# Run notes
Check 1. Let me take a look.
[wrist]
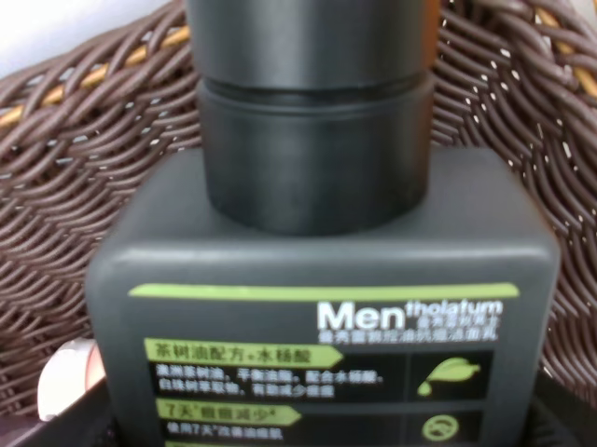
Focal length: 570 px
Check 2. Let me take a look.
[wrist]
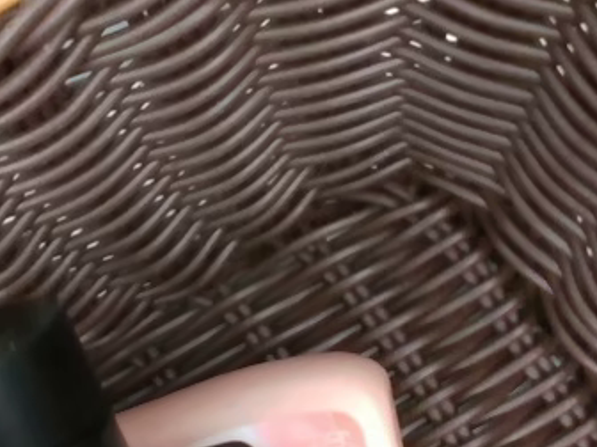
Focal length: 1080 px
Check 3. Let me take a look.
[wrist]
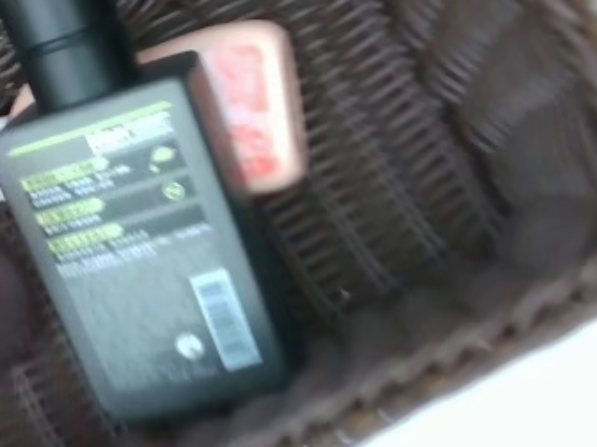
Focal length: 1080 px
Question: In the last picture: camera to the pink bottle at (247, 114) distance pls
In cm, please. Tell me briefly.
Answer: The camera sees the pink bottle at (247, 114) at a depth of 35 cm.

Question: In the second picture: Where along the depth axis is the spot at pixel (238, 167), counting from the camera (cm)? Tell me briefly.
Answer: Along the camera's viewing axis, the spot at pixel (238, 167) is 26 cm out.

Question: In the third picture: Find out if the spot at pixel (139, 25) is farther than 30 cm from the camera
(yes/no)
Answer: yes

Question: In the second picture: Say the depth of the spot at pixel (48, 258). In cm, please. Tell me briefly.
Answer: From the lens, the spot at pixel (48, 258) is about 26 cm away.

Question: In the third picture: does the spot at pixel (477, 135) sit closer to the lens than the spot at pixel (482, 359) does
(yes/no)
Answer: no

